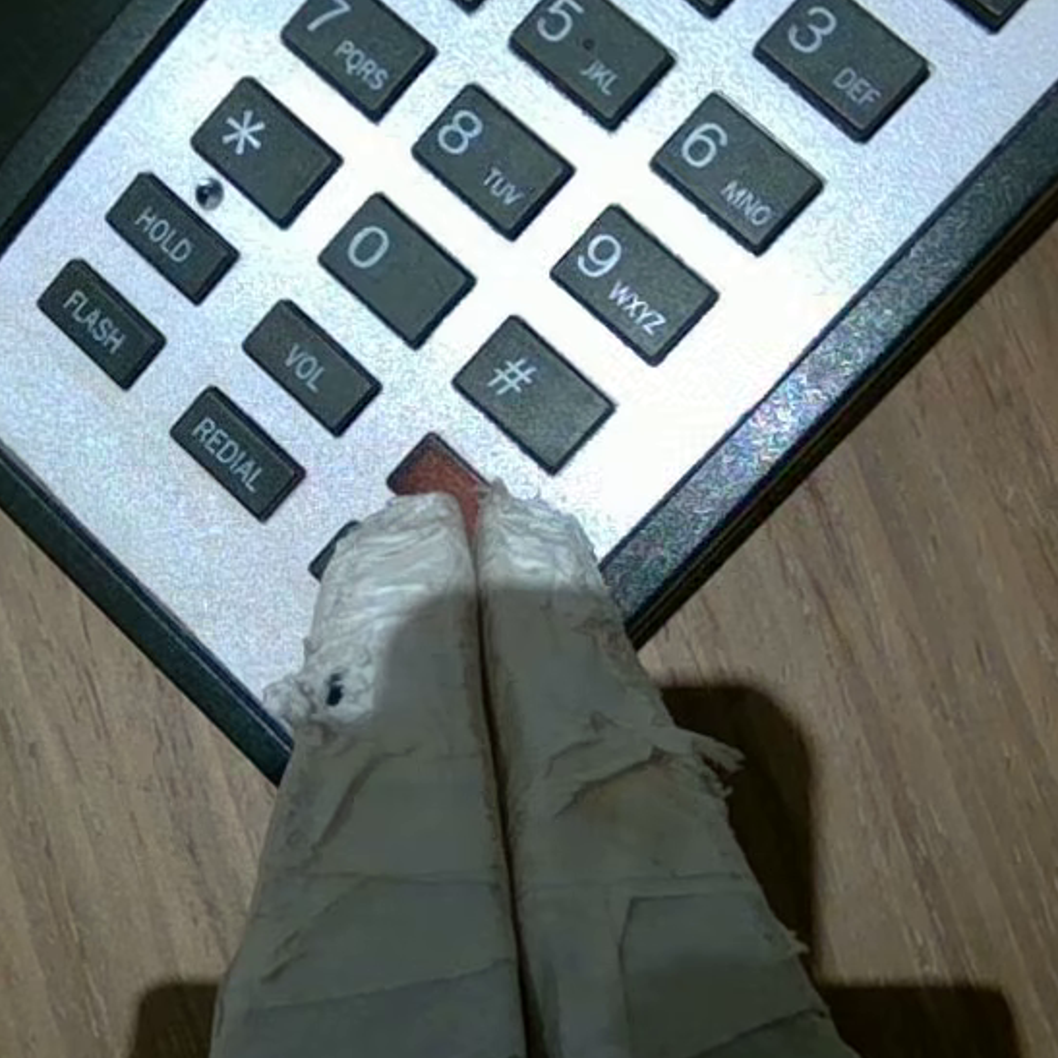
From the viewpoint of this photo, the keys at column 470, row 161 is 0.13m away.
